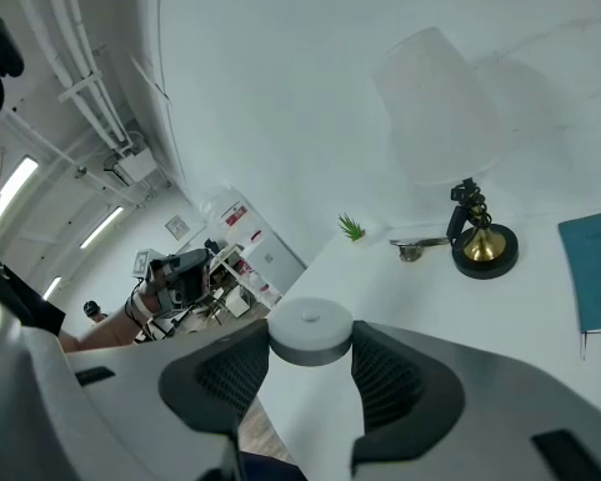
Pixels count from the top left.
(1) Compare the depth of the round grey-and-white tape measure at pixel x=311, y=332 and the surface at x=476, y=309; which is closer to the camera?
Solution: round grey-and-white tape measure at pixel x=311, y=332
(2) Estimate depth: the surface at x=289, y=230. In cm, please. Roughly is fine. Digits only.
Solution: 122
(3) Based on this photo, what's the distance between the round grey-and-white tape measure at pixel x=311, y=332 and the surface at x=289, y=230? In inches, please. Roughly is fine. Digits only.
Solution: 45
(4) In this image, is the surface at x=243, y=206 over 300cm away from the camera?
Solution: no
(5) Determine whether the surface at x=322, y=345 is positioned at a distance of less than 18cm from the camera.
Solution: yes
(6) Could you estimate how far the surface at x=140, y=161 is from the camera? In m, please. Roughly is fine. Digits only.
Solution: 2.54
